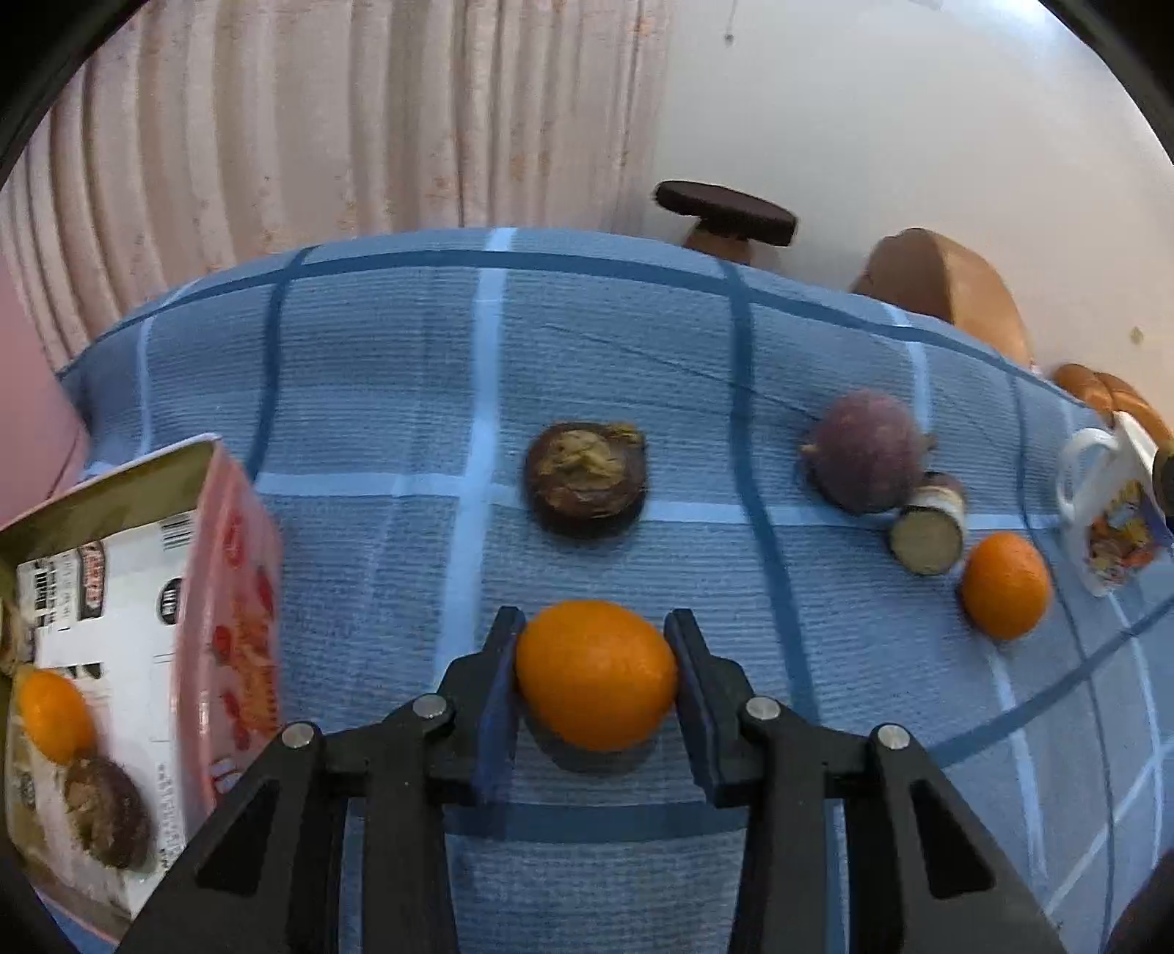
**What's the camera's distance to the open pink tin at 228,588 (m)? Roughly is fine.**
0.09 m

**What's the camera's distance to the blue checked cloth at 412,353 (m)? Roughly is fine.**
0.17 m

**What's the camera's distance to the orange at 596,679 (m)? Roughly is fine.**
0.09 m

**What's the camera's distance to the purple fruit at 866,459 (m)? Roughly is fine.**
0.14 m

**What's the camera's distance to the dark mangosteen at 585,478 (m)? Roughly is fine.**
0.14 m

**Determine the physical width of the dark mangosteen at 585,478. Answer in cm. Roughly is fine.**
4 cm

